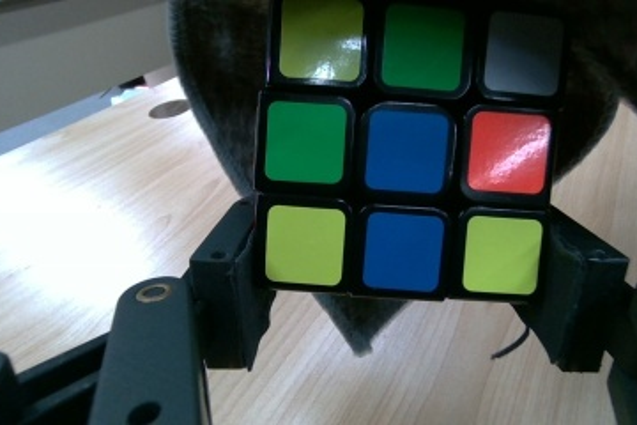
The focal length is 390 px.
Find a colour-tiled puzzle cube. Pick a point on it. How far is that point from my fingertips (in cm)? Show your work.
Where the fingertips would meet: pixel (382, 219), depth ≈ 11.2 cm
Colour-tiled puzzle cube: pixel (413, 94), depth ≈ 7.9 cm
Forward = object depth - fingertip depth = 7.9 - 11.2 = -3.3 cm
Right of the fingertips ≈ 0.3 cm
Down from the fingertips ≈ -2.6 cm
Straight-line distance = √(forward² + right² + down²) = √((-3.3)² + 0.3² + (-2.6)²) = 4.2 cm
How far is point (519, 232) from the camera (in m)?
0.080
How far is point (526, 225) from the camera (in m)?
0.080
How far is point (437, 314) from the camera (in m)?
0.194
